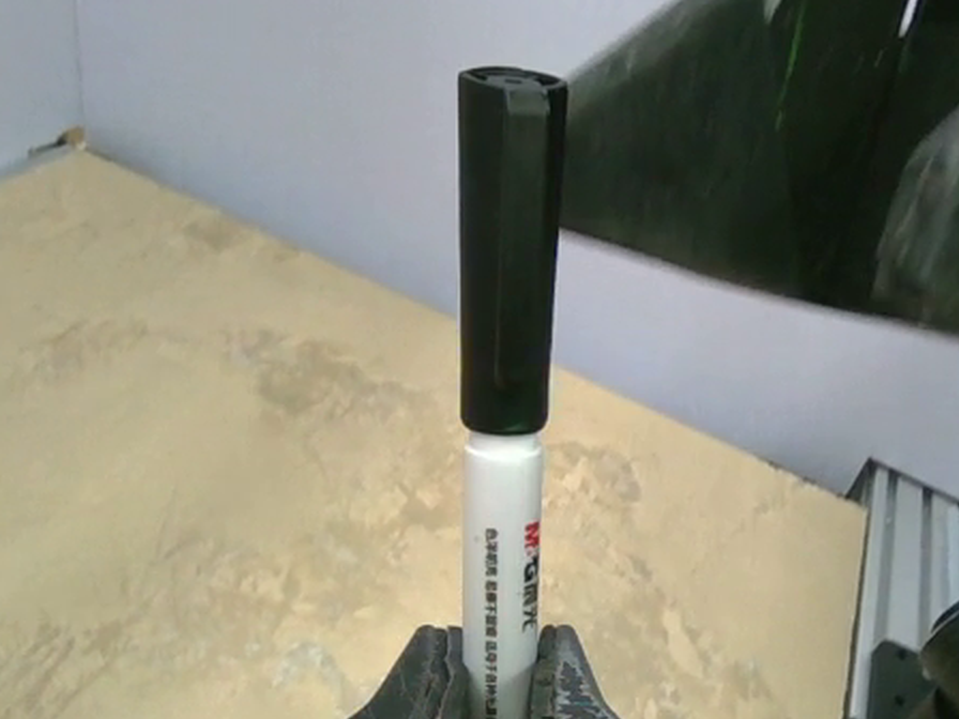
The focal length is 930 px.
the black cap measured width (millimeters): 11
real length of the black cap (millimeters): 40
